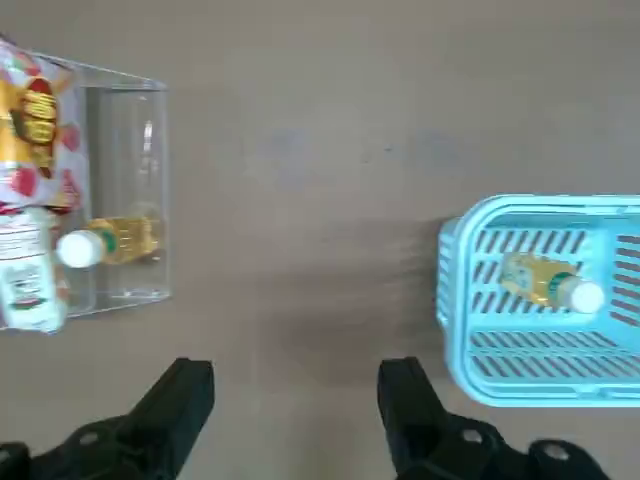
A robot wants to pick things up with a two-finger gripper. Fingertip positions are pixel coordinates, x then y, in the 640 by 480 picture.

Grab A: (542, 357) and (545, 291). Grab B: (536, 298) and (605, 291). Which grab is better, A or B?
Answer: B

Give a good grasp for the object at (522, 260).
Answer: [[540, 314], [595, 265]]

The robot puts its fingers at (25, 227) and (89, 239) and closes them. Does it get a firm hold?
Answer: No

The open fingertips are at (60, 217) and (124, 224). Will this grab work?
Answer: No

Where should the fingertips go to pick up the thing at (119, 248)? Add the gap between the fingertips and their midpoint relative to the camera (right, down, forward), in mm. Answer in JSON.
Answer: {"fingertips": [[89, 219], [103, 270]], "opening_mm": 61, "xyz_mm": [-262, 1, 446]}

